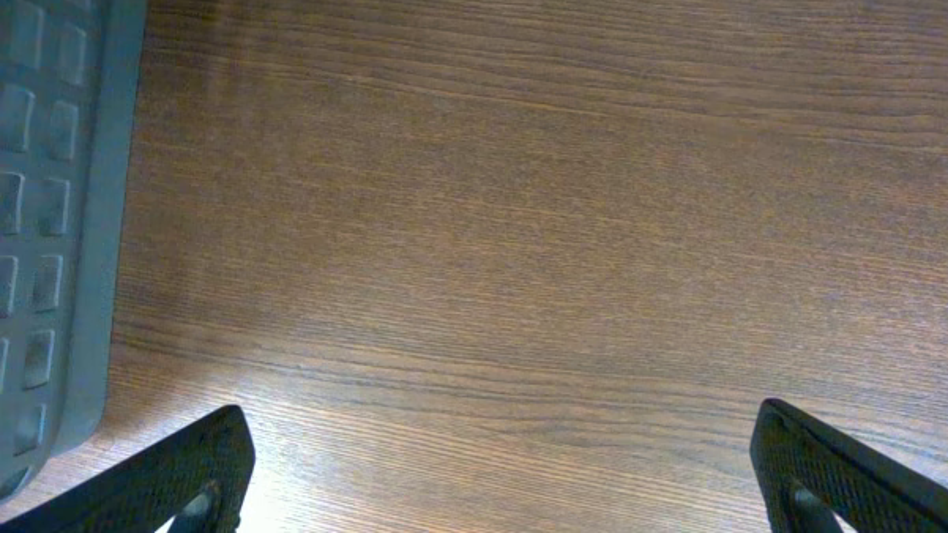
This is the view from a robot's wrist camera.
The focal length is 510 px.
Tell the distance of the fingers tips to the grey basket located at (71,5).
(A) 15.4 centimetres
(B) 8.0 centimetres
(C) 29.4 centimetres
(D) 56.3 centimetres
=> (C)
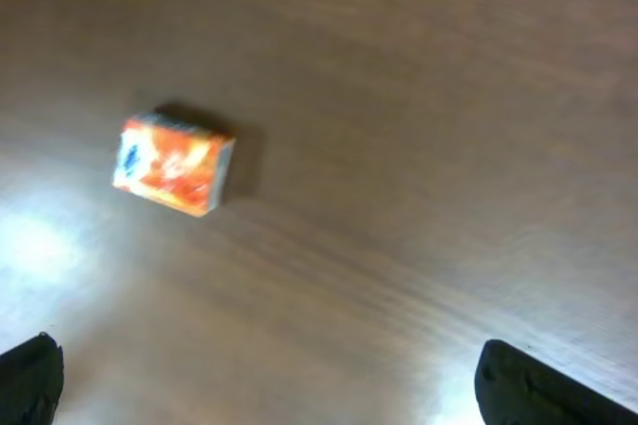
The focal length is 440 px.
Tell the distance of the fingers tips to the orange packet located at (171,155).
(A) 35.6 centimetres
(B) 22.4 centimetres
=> (B)
